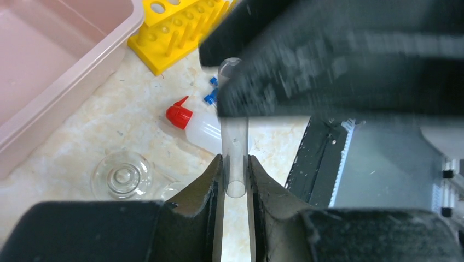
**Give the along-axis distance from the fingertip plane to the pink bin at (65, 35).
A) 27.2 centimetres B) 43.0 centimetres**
A

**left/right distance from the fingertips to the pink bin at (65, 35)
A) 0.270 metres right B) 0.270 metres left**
B

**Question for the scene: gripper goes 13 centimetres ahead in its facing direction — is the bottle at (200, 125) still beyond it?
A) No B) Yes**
B

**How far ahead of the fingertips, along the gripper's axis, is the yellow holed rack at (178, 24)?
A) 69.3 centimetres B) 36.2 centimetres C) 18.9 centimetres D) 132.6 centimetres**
B

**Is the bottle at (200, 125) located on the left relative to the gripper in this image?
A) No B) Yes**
B

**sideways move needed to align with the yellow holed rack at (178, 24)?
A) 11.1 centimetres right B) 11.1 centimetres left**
B

